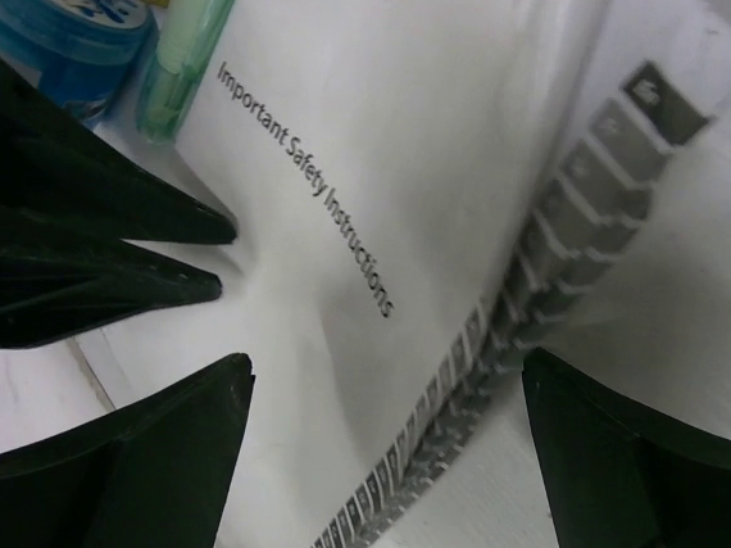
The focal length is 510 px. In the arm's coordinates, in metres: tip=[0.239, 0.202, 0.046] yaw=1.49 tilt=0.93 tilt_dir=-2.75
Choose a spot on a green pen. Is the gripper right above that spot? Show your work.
Green pen: at (185, 62)
Where the gripper would land: (426, 349)
Error right in the picture ≈ -0.103 m
Error up in the picture ≈ 0.111 m
Picture right, in the arm's axes = (cos(yaw), sin(yaw)) = (cos(1.49), sin(1.49)) = (0.081, 0.997)
Picture up, in the arm's axes = (-sin(yaw), cos(yaw)) = (-0.997, 0.081)
Move = error right × picture right + error up × picture up = -0.103 × (0.081, 0.997) + 0.111 × (-0.997, 0.081) = (-0.119, -0.094) m
New position = tip + move = (0.239, 0.202) + (-0.119, -0.094) = (0.120, 0.108) m
Length of the move = √((-0.119)² + (-0.094)²) = 0.152 m
Lined up (within 0.02 m)? 0.152 ≥ 0.02, so no
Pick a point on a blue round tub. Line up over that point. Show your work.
Blue round tub: at (63, 36)
Where the gripper would land: (426, 349)
Error right in the picture ≈ -0.136 m
Error up in the picture ≈ 0.117 m
Picture right, in the arm's axes = (cos(yaw), sin(yaw)) = (cos(1.49), sin(1.49)) = (0.081, 0.997)
Picture up, in the arm's axes = (-sin(yaw), cos(yaw)) = (-0.997, 0.081)
Move = error right × picture right + error up × picture up = -0.136 × (0.081, 0.997) + 0.117 × (-0.997, 0.081) = (-0.128, -0.126) m
New position = tip + move = (0.239, 0.202) + (-0.128, -0.126) = (0.111, 0.076) m
Length of the move = √((-0.128)² + (-0.126)²) = 0.180 m
Lined up before moving (within 0.02 m)? 0.180 ≥ 0.02, so no
